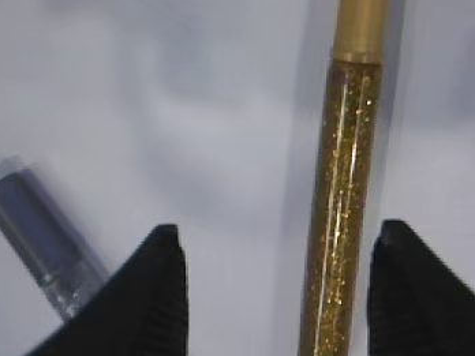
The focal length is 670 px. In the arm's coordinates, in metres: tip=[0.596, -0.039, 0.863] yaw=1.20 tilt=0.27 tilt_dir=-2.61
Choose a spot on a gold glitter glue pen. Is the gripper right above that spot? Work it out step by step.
Gold glitter glue pen: at (343, 173)
Going straight down, the gripper lands at: (317, 144)
Offset right in the picture ≈ 0.007 m
Offset up in the picture ≈ -0.007 m
Picture right, in the arm's axes = (cos(yaw), sin(yaw)) = (cos(1.20), sin(1.20)) = (0.362, 0.932)
Picture up, in the arm's axes = (-sin(yaw), cos(yaw)) = (-0.932, 0.362)
Move = offset right × picture right + offset up × picture up = 0.007 × (0.362, 0.932) + (-0.007) × (-0.932, 0.362) = (0.009, 0.004) m
Goal = tip + move = (0.596, -0.039) + (0.009, 0.004) = (0.605, -0.035) m
Distance to move = √(0.009² + 0.004²) = 0.010 m
Lined up (within 0.02 m)? 0.010 < 0.02, so yes
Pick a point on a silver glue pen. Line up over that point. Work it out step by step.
Silver glue pen: at (47, 243)
Going straight down, the gripper lands at: (317, 144)
Offset right in the picture ≈ -0.078 m
Offset up in the picture ≈ -0.034 m
Picture right, in the arm's axes = (cos(yaw), sin(yaw)) = (cos(1.20), sin(1.20)) = (0.362, 0.932)
Picture up, in the arm's axes = (-sin(yaw), cos(yaw)) = (-0.932, 0.362)
Move = offset right × picture right + offset up × picture up = -0.078 × (0.362, 0.932) + (-0.034) × (-0.932, 0.362) = (0.003, -0.085) m
Goal = tip + move = (0.596, -0.039) + (0.003, -0.085) = (0.599, -0.124) m
Distance to move = √(0.003² + (-0.085)²) = 0.085 m
Already lined up (within 0.02 m)? 0.085 ≥ 0.02, so no
